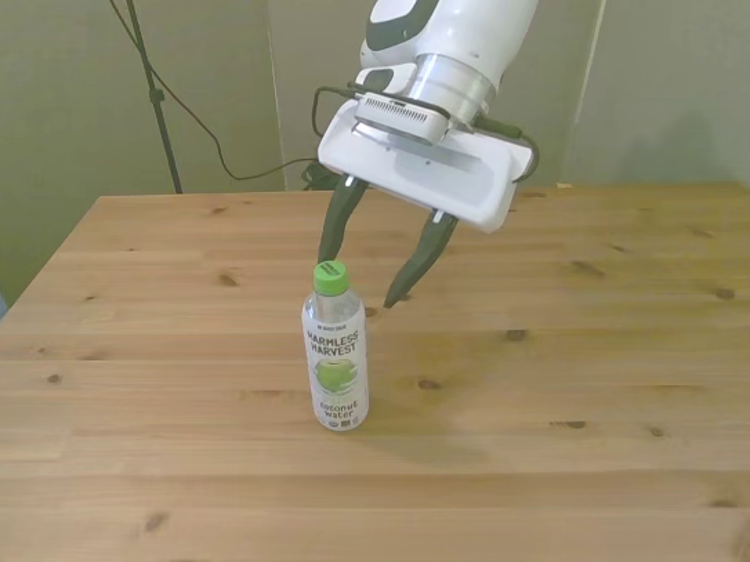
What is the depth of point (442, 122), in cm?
49.5
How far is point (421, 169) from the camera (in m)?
0.497
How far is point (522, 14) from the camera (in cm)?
49.4
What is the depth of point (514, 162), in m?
0.469
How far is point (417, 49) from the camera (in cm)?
52.8
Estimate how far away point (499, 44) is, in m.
0.490
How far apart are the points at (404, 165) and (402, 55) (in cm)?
12.9
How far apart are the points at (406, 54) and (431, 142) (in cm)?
11.1
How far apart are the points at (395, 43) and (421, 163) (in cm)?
13.6
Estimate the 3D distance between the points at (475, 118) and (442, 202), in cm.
8.6
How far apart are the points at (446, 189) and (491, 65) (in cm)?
12.3
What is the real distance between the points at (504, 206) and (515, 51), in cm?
15.3
